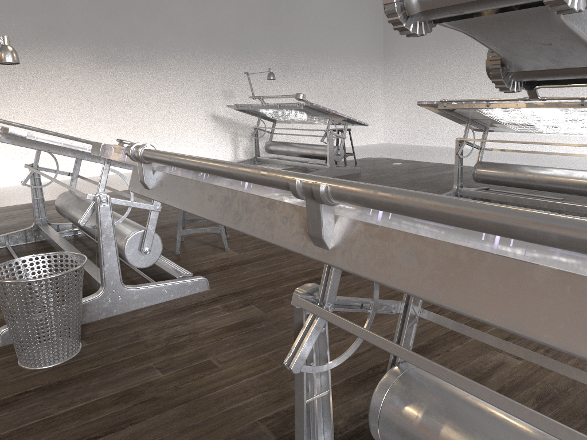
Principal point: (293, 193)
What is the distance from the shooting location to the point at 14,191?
6.10 metres

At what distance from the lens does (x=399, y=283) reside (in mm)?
337

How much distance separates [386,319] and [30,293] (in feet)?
6.17

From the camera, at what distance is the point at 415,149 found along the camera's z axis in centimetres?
898

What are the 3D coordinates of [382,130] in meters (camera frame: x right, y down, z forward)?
(1.83, -1.30, 10.42)

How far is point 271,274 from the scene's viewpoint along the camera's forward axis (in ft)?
9.43

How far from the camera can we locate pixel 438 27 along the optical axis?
902 cm

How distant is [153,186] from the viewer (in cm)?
69

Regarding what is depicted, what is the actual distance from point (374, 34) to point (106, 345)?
29.5 feet

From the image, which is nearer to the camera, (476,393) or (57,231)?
(476,393)

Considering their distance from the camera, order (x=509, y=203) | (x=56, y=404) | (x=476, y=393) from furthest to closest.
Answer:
(x=509, y=203) > (x=56, y=404) > (x=476, y=393)

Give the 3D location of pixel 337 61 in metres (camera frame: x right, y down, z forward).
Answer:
(0.83, -2.47, 9.49)

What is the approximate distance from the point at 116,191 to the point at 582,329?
121 inches

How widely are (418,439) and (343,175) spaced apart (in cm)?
542

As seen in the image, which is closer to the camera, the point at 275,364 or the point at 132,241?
the point at 275,364

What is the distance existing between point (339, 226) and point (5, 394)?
1852mm

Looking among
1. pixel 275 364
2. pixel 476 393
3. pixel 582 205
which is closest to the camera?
pixel 476 393

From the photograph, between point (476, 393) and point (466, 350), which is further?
point (466, 350)

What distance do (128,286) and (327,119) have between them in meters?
4.49

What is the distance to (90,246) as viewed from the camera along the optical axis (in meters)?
3.58

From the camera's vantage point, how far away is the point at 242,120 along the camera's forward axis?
8450mm

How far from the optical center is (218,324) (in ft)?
7.42

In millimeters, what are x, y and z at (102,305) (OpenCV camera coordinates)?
(-886, 520, 2353)
